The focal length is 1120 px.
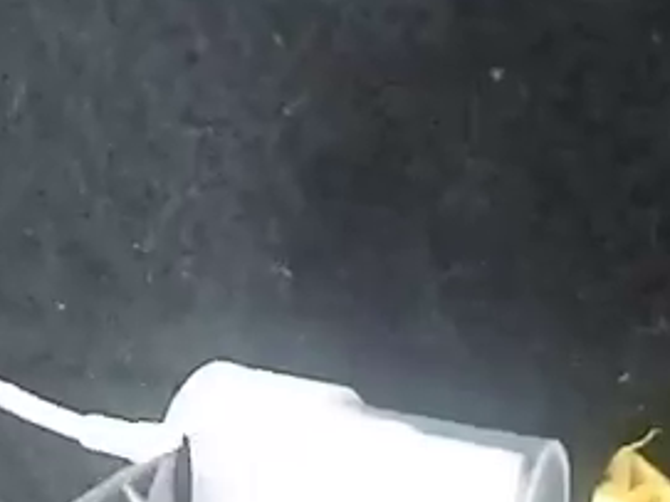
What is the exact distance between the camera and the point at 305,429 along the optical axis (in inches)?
4.81

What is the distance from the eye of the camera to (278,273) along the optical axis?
138 mm

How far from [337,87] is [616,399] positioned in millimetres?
47

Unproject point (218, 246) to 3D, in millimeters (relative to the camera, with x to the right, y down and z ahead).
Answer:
(-15, -1, 140)

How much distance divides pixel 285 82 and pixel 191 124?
14mm

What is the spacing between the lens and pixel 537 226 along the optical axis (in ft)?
0.407

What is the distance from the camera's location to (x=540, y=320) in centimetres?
12.6

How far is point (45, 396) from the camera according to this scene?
0.508 feet

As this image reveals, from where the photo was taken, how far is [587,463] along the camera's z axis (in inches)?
4.96

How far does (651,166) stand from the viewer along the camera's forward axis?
118 millimetres

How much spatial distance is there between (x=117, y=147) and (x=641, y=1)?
66mm

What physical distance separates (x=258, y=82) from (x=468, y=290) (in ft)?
0.115

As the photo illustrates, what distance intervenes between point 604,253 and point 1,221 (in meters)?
0.081

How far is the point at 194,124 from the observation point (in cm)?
13.9

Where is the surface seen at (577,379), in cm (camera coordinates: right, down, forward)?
(2.7, 1.4, 12.5)

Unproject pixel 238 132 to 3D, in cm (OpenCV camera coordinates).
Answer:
(-1.2, -1.4, 13.7)

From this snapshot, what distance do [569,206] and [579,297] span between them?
1.0 cm

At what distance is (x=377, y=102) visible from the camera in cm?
12.9
